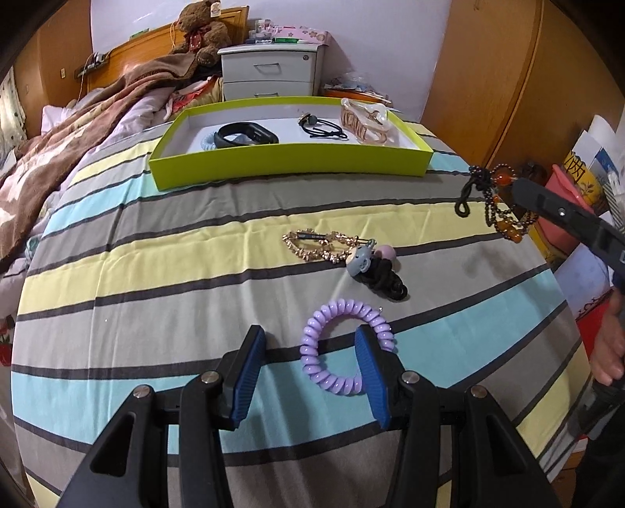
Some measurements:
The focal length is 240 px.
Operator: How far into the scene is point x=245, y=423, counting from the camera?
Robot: Approximately 0.098 m.
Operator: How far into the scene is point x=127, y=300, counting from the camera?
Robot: Approximately 0.127 m.
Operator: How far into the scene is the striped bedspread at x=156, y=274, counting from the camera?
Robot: Approximately 0.141 m.
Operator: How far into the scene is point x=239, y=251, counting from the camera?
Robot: Approximately 0.156 m.
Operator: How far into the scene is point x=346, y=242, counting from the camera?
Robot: Approximately 0.166 m.
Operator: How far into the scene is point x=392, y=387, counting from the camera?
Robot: Approximately 0.069 m.
